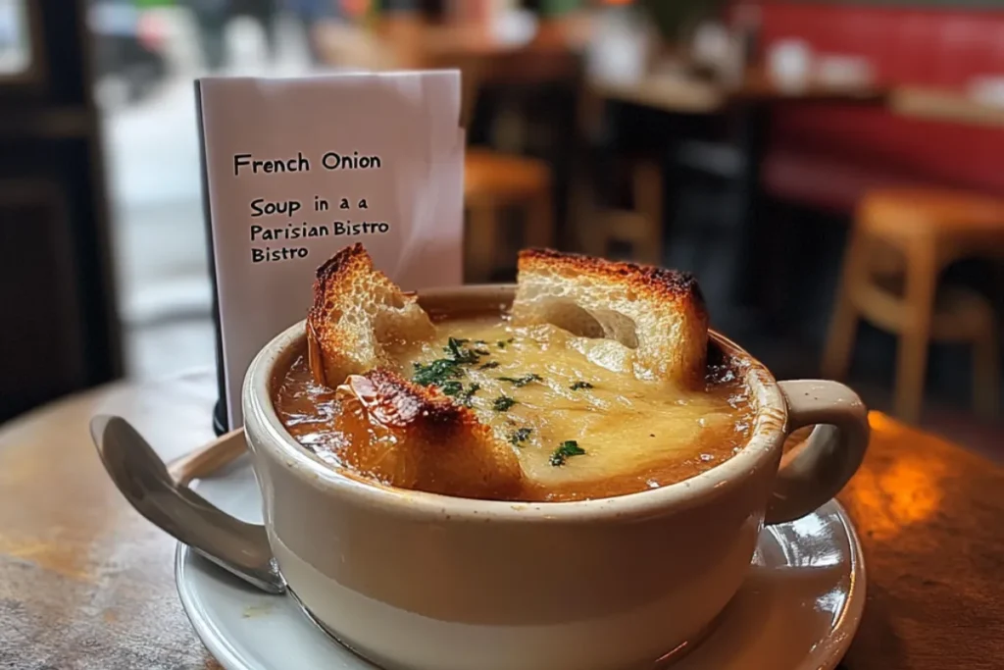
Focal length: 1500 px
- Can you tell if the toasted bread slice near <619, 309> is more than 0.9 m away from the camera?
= no
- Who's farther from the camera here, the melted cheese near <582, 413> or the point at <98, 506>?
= point at <98, 506>
